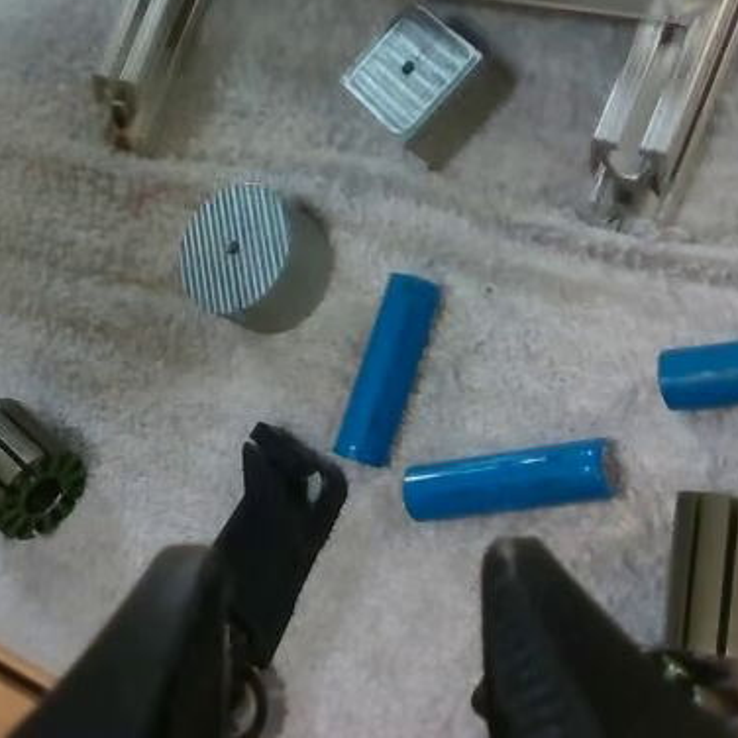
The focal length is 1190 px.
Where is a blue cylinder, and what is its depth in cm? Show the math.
Pixel: (536, 477)
Edges: (403, 495), (613, 467)
Apparent span = √((613 − 403)² + (495 − 467)²) = 212 px
Physical span ≈ 6.6 cm
Depth = focal length × physical span ÷ apparent span = 1190 × 6.6 ÷ 212 = 37.0 cm
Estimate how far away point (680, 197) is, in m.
0.37
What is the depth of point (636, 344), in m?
0.37
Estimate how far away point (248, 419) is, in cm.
43.8
